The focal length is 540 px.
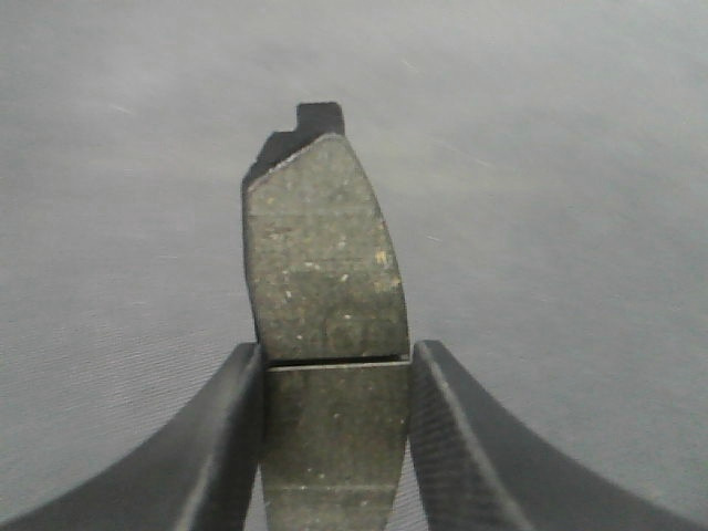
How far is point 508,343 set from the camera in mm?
368

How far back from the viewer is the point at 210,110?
490 millimetres

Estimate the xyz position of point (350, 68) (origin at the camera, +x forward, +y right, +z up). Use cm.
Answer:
(54.9, 0.8, 17.4)

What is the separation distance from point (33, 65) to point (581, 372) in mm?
527

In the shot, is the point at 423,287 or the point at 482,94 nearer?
the point at 423,287

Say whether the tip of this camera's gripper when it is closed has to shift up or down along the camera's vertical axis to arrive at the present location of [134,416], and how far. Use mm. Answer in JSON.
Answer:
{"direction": "down", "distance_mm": 71}

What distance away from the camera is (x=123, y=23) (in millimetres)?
564

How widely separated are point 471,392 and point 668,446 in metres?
0.315

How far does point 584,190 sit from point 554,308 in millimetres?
130

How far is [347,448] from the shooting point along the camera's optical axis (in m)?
0.124

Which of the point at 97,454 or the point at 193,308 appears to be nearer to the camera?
the point at 97,454

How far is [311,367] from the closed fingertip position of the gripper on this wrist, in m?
0.008

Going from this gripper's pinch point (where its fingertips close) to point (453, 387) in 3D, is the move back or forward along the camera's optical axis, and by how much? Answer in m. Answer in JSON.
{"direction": "back", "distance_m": 0.025}

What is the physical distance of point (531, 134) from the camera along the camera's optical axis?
50.7cm

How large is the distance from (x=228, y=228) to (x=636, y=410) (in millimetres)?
301

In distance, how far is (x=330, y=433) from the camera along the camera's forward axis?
0.400 feet

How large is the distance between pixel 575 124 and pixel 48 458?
19.58 inches

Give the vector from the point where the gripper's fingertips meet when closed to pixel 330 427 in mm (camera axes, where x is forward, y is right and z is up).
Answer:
(1, -3, -11)

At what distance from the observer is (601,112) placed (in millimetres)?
537

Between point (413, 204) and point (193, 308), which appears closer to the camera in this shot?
point (193, 308)

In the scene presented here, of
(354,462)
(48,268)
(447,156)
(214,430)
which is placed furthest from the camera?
(447,156)

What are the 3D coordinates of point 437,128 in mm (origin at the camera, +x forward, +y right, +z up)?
(501, 88, 103)

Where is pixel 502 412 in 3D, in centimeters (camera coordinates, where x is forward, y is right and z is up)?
(8.9, 2.6, -2.8)

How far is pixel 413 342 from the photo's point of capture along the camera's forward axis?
1.183 ft

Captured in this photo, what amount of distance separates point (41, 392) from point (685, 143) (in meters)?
0.565

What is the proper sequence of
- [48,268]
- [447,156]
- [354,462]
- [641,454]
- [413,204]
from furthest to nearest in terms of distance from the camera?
1. [447,156]
2. [413,204]
3. [48,268]
4. [641,454]
5. [354,462]

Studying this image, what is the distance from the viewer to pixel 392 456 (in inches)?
5.11
